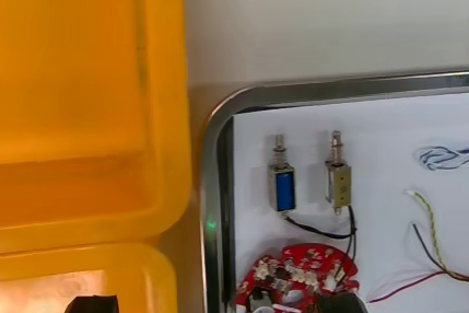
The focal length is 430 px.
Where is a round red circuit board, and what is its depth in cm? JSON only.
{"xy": [272, 292], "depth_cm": 31.7}
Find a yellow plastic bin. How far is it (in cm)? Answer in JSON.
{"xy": [77, 64], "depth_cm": 25.3}
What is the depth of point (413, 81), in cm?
26.5
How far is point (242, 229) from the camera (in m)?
0.305
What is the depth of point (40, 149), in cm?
26.3
